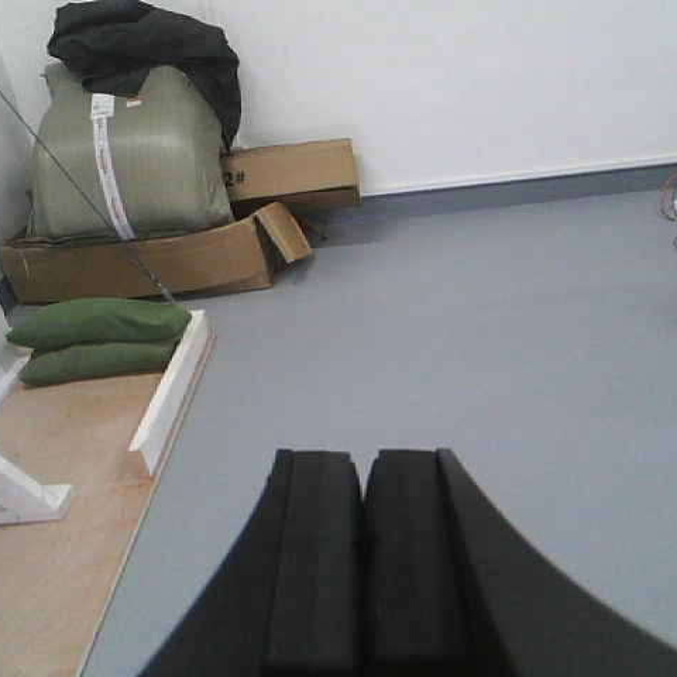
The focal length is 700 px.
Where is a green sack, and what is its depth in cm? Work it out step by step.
Location: (83, 320)
Opposite edges: (15, 327), (189, 315)
Span in pixels = sqrt((189 - 15)^2 + (327 - 315)^2) = 174 px
Physical span ≈ 46.2 cm
Distance from the camera = focal length * physical span / span in pixels = 700 * 46.2 / 174 = 185.9 cm
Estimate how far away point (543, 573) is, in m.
0.095
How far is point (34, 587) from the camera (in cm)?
130.3
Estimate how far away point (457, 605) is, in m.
0.095
